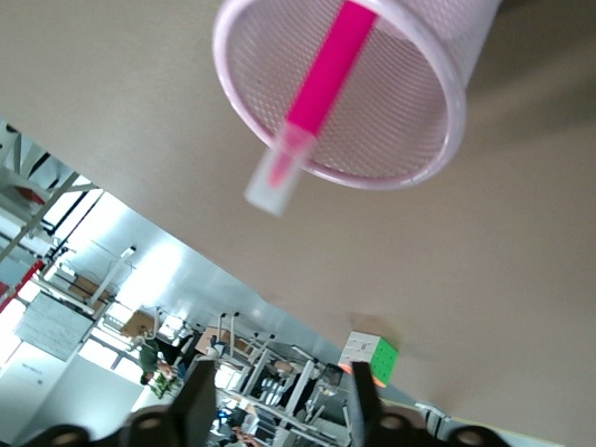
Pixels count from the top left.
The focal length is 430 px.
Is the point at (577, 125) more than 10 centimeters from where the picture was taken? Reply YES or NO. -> YES
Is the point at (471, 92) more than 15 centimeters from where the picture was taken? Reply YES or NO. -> YES
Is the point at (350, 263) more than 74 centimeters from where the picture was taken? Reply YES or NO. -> NO
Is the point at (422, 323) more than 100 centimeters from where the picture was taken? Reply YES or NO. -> NO
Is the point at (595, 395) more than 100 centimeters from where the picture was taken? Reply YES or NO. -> NO
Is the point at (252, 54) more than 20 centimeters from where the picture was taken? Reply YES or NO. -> NO
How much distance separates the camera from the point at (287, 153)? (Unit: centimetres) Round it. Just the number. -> 13
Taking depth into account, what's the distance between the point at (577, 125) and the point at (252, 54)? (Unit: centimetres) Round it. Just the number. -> 17
